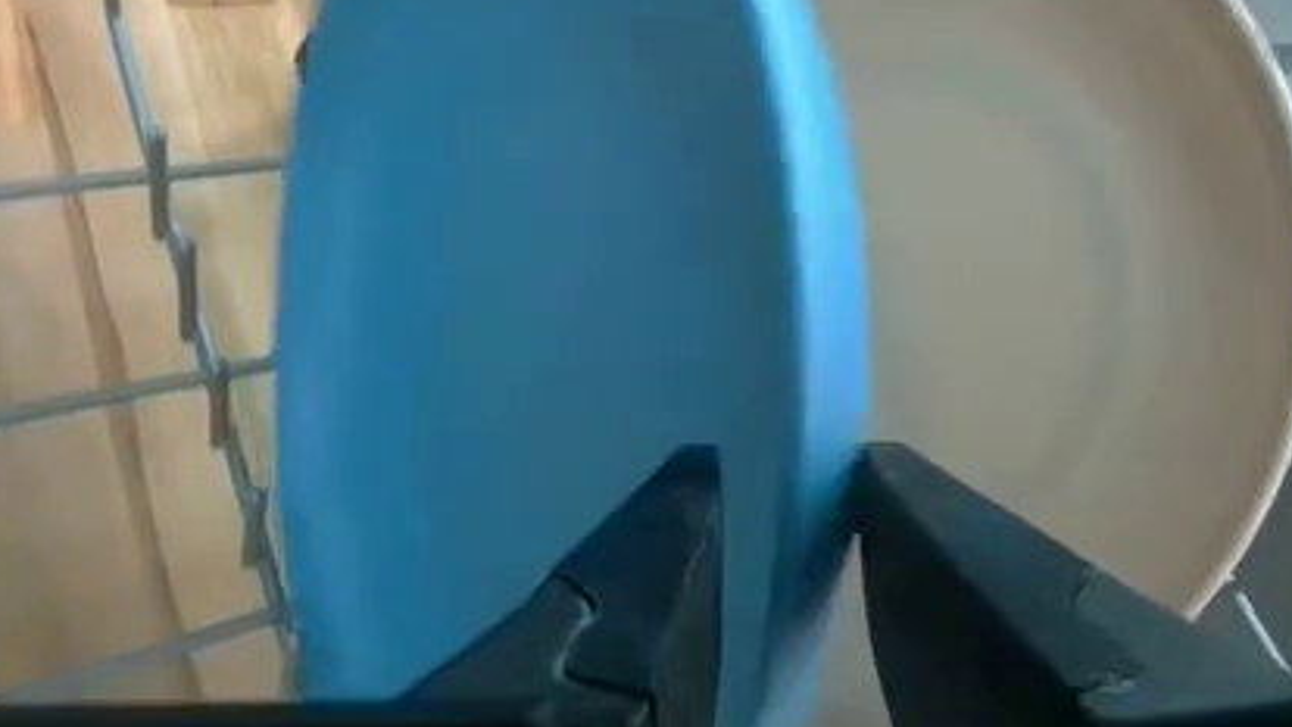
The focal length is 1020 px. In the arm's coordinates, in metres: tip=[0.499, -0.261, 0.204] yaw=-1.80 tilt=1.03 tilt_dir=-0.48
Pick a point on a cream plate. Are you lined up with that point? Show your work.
Cream plate: at (1075, 232)
Going straight down, the gripper lands at: (824, 486)
Offset right in the picture ≈ 0.074 m
Offset up in the picture ≈ 0.082 m
Picture right, in the arm's axes = (cos(yaw), sin(yaw)) = (cos(-1.80), sin(-1.80)) = (-0.227, -0.974)
Picture up, in the arm's axes = (-sin(yaw), cos(yaw)) = (0.974, -0.227)
Move = offset right × picture right + offset up × picture up = 0.074 × (-0.227, -0.974) + 0.082 × (0.974, -0.227) = (0.063, -0.091) m
New position = tip + move = (0.499, -0.261) + (0.063, -0.091) = (0.562, -0.352) m
Distance to move = √(0.063² + (-0.091)²) = 0.111 m
Lined up (within 0.02 m)? 0.111 ≥ 0.02, so no
